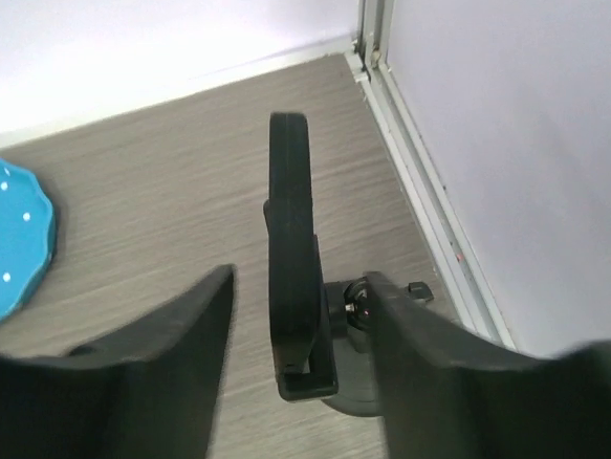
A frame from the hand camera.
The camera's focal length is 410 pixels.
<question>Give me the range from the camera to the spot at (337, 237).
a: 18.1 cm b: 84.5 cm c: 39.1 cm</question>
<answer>c</answer>
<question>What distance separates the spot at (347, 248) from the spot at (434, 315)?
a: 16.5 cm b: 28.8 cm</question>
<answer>b</answer>
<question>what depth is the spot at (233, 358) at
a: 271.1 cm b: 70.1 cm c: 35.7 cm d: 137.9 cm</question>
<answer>c</answer>
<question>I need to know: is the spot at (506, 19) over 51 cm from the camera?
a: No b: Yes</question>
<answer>a</answer>
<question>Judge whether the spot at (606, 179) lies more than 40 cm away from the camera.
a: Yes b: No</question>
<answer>b</answer>
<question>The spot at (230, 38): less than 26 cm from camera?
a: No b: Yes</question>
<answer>a</answer>
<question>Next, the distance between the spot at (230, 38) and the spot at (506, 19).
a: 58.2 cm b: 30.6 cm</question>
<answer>b</answer>
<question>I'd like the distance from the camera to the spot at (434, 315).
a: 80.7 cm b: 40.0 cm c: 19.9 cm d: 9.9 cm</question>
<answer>d</answer>
